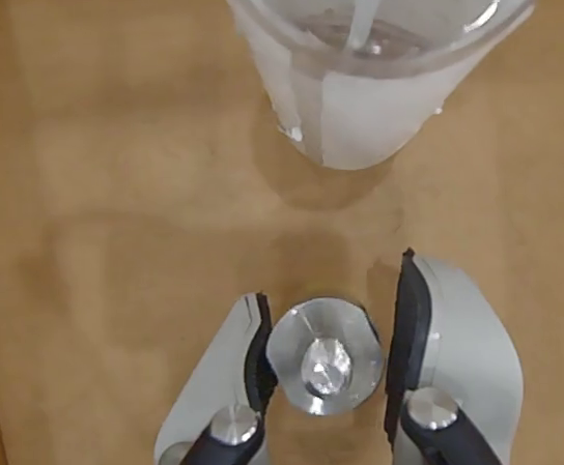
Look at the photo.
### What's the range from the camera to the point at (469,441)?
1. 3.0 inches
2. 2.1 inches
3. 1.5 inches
1.

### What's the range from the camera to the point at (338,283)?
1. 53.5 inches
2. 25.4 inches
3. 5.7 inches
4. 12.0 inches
3.

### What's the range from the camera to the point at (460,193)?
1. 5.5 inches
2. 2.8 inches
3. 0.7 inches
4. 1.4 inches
1.

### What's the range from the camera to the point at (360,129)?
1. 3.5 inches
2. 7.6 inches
1.

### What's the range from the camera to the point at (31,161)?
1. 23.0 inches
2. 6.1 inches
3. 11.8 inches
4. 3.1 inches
2.

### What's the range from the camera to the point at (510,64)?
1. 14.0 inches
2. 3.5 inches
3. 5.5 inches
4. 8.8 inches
3.

